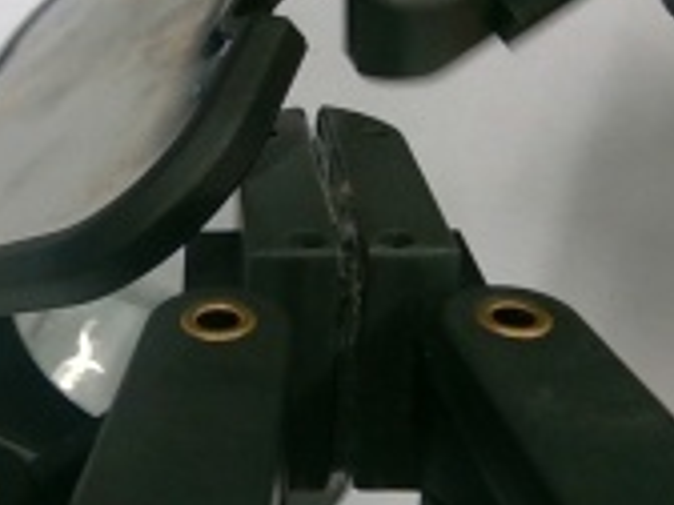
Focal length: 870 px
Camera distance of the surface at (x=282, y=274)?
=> Depth: 0.09 metres.
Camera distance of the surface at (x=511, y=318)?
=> Depth: 0.08 metres.
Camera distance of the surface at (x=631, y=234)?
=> Depth: 0.29 metres.
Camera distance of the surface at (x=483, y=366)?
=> Depth: 0.07 metres.
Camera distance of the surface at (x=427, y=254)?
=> Depth: 0.09 metres.
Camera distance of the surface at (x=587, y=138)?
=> Depth: 0.31 metres.
